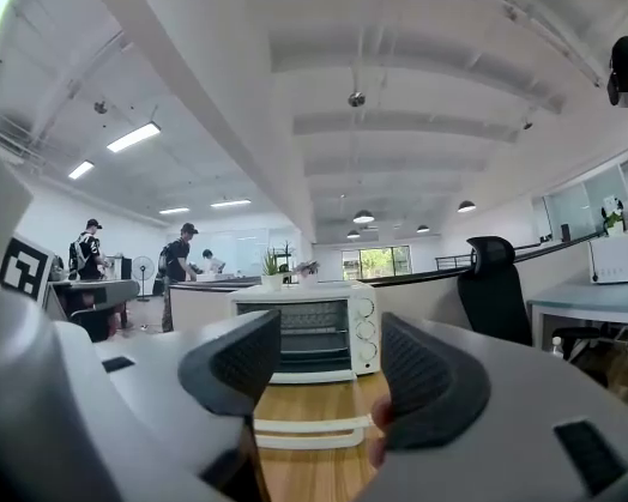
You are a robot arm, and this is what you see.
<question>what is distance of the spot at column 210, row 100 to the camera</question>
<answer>86.0 cm.</answer>
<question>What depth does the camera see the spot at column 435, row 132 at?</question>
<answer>It's about 271.0 cm away.</answer>
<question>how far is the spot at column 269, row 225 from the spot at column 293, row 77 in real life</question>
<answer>Approximately 403.1 cm.</answer>
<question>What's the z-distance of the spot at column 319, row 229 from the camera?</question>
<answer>It's 626.7 cm away.</answer>
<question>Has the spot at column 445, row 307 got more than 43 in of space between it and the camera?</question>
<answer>no</answer>
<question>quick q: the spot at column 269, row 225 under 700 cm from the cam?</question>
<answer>yes</answer>
